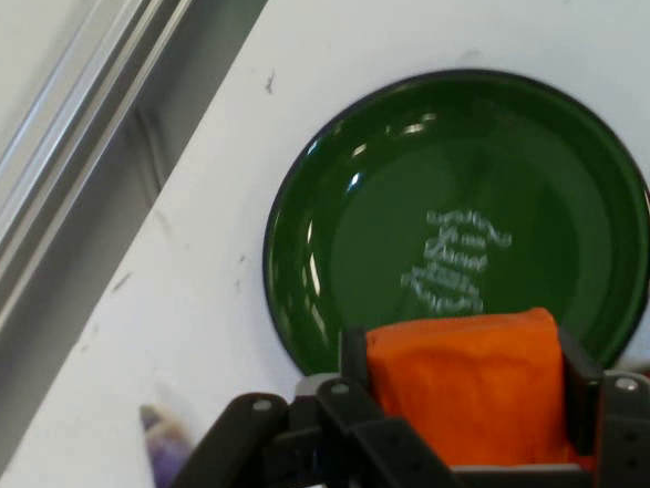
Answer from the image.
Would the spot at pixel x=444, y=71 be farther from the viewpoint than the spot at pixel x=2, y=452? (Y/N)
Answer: N
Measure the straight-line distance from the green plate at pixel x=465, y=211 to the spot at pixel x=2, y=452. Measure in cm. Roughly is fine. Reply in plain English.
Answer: The estimated distance from the spot at pixel x=2, y=452 to the green plate at pixel x=465, y=211 is 48 cm.
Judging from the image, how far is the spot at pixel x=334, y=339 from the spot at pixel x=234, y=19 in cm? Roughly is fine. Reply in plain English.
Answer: In the real scene, the spot at pixel x=334, y=339 and the spot at pixel x=234, y=19 are separated by 40 cm, point to point.
